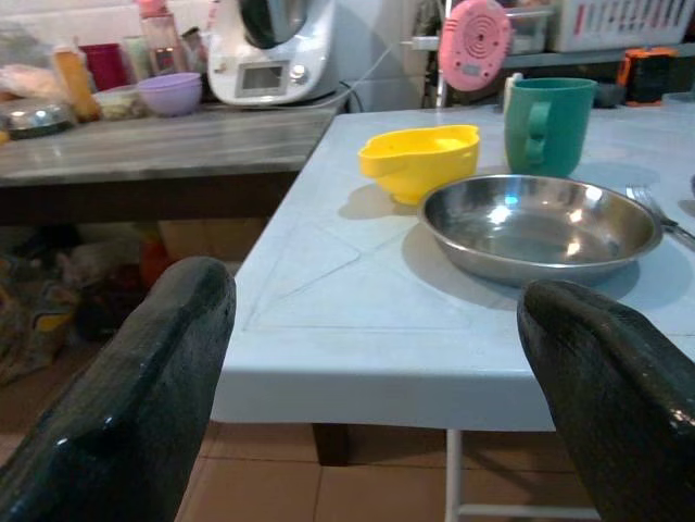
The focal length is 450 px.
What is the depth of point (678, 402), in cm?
5.9
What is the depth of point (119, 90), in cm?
101.3
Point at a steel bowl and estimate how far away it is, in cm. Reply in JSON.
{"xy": [536, 226], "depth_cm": 35.1}
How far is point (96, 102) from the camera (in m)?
0.99
